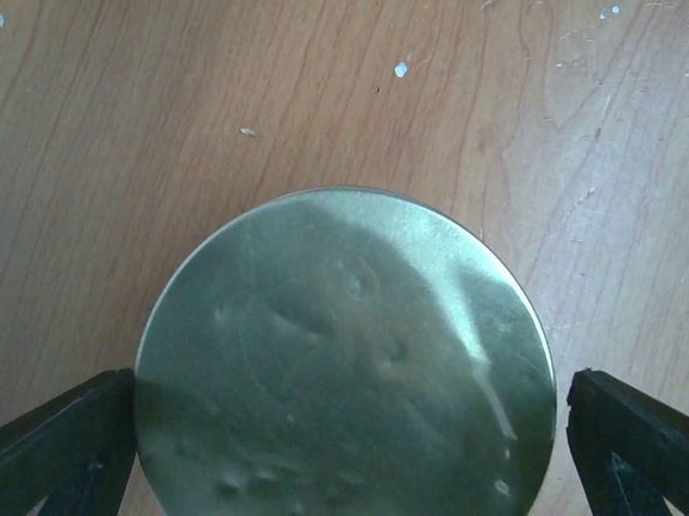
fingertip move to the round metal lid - Left 2 millimeters, up 12 millimeters, back 1 millimeter.
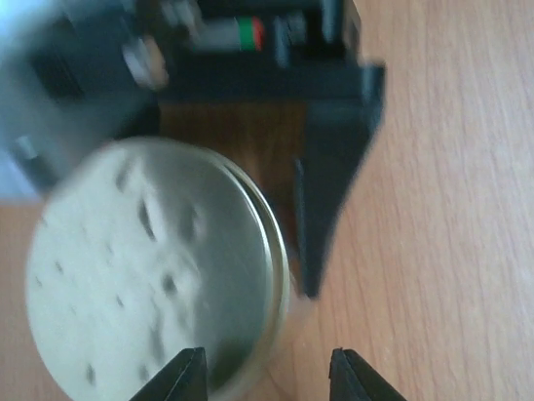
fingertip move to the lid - Left 35 millimeters, up 17 millimeters, forward 26 millimeters.
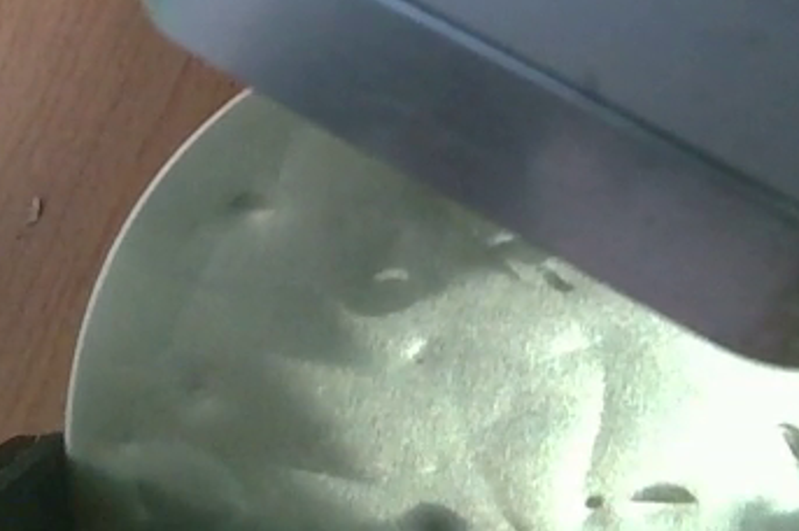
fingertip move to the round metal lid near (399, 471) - Left 8 millimeters, up 9 millimeters, back 6 millimeters.
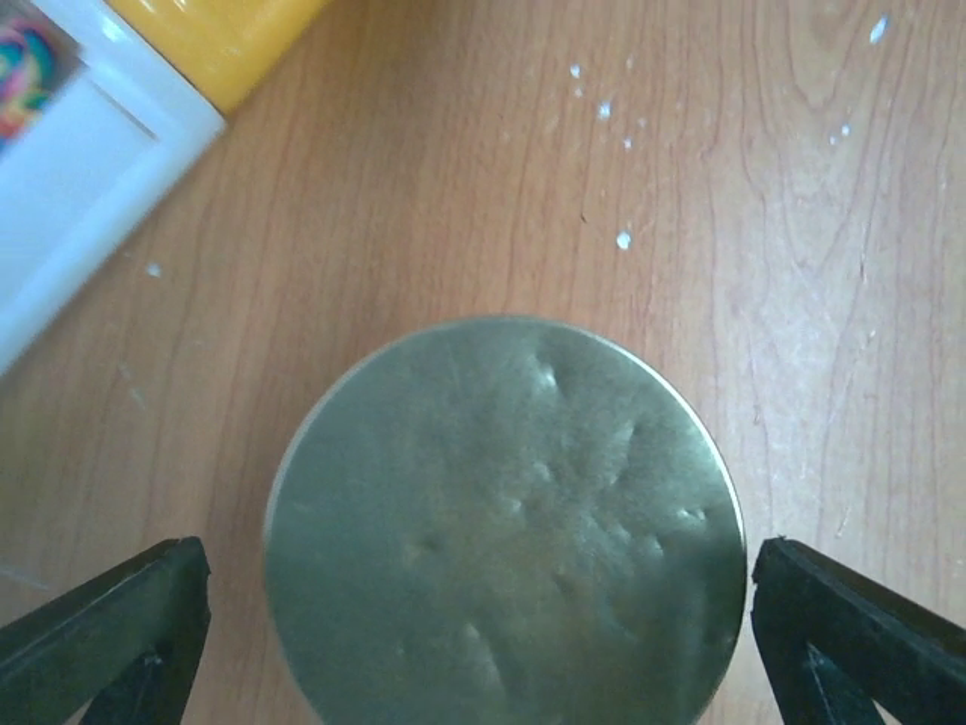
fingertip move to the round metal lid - Right 4 millimeters, up 3 millimeters, forward 6 millimeters.
